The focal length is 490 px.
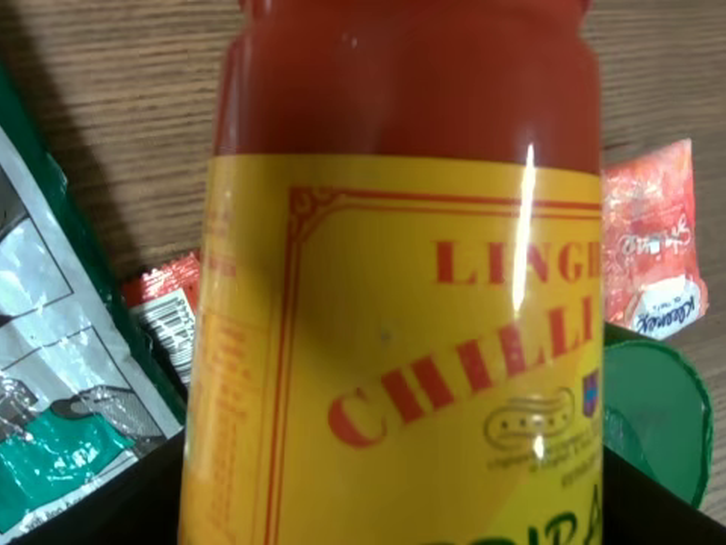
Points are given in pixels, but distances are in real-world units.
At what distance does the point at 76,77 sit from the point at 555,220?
13.1 cm

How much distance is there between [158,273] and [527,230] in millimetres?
115

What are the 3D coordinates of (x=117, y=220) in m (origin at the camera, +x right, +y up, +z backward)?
(-0.069, 0.015, -0.140)

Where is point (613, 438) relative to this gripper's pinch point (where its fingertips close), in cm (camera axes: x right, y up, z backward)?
(5.2, -0.2, -0.9)

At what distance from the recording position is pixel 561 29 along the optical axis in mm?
64

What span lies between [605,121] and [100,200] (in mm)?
181

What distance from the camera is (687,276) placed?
179mm

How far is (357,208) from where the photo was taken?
5.8 centimetres

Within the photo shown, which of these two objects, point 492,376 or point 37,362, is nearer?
point 492,376

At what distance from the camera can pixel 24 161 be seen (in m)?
0.124

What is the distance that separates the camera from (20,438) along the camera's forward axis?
12.9 cm

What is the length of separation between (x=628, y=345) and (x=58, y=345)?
13.8 centimetres

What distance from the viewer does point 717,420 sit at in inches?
9.55

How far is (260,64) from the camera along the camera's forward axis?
0.063 m

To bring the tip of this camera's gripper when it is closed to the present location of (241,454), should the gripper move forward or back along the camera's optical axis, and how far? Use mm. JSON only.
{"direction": "back", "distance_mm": 35}

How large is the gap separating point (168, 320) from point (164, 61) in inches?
2.87

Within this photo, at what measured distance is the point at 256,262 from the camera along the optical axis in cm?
6.1

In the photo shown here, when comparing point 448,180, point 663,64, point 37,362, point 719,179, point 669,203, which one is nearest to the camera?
point 448,180

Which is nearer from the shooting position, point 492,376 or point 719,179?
point 492,376

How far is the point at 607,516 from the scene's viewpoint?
0.067m

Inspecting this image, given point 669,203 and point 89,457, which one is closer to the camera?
point 89,457

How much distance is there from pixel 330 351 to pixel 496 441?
0.075ft

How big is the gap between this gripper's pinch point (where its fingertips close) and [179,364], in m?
0.077

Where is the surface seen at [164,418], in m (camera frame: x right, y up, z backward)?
(-0.057, -0.042, -0.142)

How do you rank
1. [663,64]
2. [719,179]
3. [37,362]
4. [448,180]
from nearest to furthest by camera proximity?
[448,180]
[37,362]
[663,64]
[719,179]

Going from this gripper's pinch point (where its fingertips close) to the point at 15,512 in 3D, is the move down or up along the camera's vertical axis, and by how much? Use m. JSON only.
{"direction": "down", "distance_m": 0.029}

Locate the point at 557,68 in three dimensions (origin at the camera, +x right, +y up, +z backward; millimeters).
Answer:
(25, 26, -62)
